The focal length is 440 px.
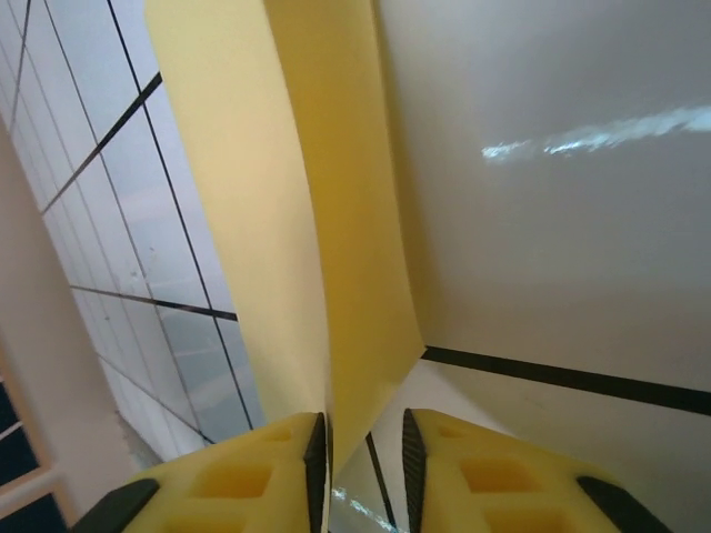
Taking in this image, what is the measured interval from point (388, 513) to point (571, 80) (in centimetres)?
13.8

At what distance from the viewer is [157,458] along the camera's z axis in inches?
20.11

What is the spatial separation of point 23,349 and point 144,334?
39.2cm

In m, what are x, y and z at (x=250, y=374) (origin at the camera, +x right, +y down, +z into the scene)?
(-0.047, 0.047, 0.199)

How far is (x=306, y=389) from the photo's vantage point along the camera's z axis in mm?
154

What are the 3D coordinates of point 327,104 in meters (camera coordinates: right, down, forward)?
(-0.005, -0.032, 0.085)

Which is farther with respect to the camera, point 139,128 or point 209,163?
point 139,128

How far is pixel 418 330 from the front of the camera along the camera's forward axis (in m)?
0.10

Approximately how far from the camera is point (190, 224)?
19.4 centimetres

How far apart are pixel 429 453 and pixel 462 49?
6.8cm

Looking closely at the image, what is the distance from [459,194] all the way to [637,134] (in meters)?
0.03

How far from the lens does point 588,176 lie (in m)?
0.07

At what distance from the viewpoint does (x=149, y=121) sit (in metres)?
0.19

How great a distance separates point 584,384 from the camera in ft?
0.26

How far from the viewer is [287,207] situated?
0.392 ft

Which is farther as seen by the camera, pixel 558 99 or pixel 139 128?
pixel 139 128

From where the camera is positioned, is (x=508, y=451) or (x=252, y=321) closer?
(x=508, y=451)

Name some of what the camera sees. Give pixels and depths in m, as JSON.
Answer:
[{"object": "sheet", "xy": [333, 255], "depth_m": 0.089}]
